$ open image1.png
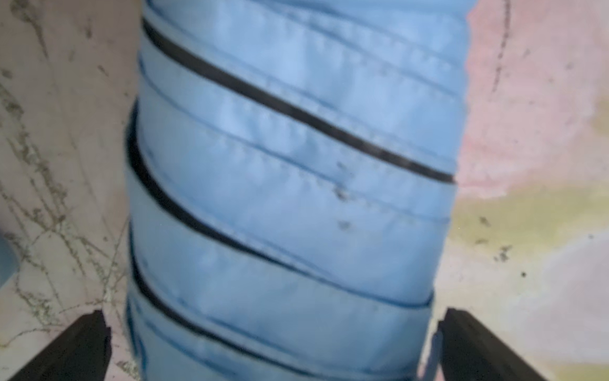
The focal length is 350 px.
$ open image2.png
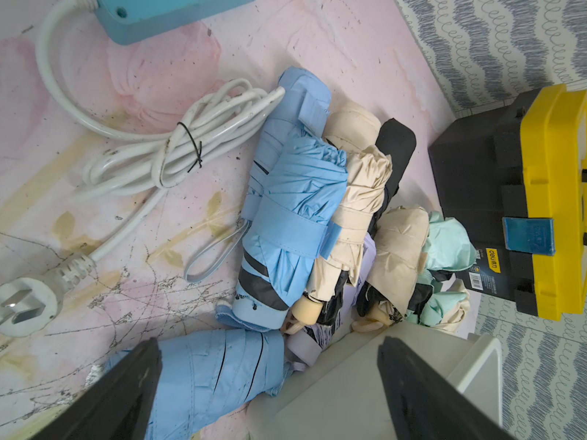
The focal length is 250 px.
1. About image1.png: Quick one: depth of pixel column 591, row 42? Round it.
8 cm from the camera.
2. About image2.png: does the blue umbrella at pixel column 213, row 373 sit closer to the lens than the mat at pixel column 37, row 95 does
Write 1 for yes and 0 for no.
0
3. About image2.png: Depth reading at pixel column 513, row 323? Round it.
72 cm from the camera.
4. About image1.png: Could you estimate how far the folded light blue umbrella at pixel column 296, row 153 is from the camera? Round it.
6 cm or so.
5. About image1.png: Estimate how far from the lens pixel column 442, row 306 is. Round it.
13 cm from the camera.
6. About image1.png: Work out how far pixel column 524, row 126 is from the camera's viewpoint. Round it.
Close to 9 cm.
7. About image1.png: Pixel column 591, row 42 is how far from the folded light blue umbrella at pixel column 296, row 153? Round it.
roughly 8 cm
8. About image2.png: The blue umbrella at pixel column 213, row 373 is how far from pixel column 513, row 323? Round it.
The distance is about 84 cm.
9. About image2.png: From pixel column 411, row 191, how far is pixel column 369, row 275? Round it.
Looks like 20 cm.
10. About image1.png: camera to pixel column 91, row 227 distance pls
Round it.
It's about 10 cm away.
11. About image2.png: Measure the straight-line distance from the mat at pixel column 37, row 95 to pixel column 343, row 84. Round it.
Just about 32 cm.
